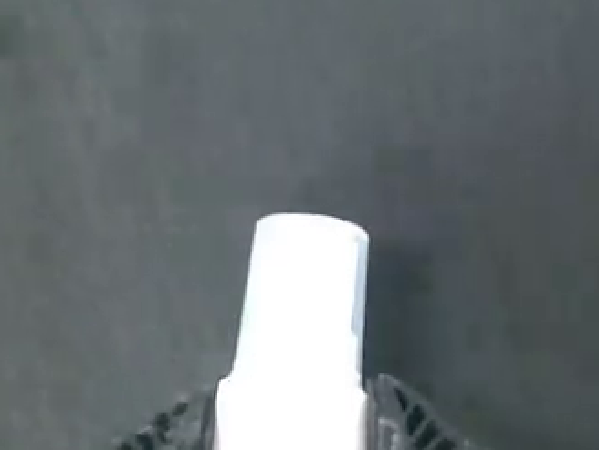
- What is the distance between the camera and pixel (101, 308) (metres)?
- 0.145 metres
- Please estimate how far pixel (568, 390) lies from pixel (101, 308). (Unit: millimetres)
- 84 millimetres
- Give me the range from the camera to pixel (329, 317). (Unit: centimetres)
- 12.4 centimetres
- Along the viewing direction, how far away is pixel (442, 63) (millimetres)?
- 139 millimetres
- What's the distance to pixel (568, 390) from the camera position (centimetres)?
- 14.4 centimetres
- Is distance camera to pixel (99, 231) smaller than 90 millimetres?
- No
